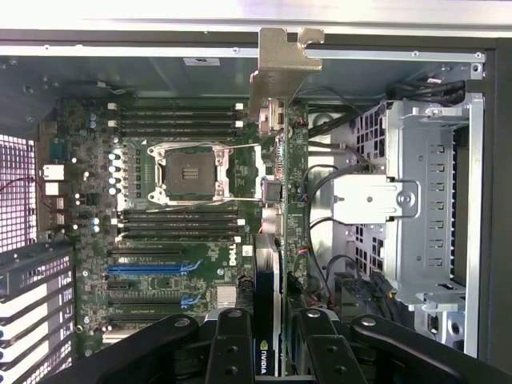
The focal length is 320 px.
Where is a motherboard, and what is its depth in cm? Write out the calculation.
Position in the image: (164, 187)
Opposite edges: (52, 228), (302, 221)
Span in the image = sqrt((302 - 52)^2 + (228 - 221)^2) = 250 px
True span ≈ 29.7 cm
Distance = focal length * true span / span in the image = 320 * 29.7 / 250 = 38.0 cm
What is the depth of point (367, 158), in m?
0.361
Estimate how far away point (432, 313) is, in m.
0.307
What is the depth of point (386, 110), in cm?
31.2
